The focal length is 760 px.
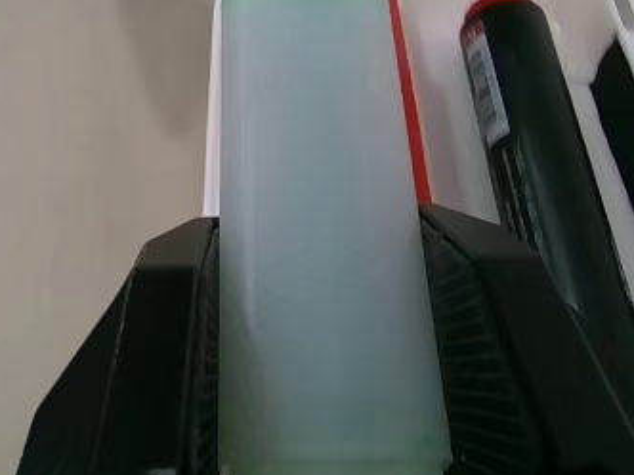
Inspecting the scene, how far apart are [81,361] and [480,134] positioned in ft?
0.387

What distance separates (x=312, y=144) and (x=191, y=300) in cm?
3.3

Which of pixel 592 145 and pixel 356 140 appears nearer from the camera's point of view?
pixel 356 140

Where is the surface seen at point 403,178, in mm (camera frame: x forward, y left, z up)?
(97, -11, 8)

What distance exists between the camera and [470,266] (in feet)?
0.255

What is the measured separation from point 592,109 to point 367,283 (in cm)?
11.0

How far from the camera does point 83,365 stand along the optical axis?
6.7 centimetres

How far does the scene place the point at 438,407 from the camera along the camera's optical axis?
0.084 m

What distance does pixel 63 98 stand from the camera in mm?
165

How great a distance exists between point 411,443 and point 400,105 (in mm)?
45

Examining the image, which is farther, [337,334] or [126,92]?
[126,92]

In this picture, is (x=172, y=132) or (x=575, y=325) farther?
(x=172, y=132)

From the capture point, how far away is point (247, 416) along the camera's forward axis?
83mm

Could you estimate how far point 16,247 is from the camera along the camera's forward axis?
14.5 centimetres

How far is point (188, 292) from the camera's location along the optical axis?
0.246 feet

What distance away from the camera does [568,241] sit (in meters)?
0.140

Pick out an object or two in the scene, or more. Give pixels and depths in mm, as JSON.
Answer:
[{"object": "green marker", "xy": [314, 220], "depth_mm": 93}]

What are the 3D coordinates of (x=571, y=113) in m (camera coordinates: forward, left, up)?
(0.156, -0.051, 0.025)
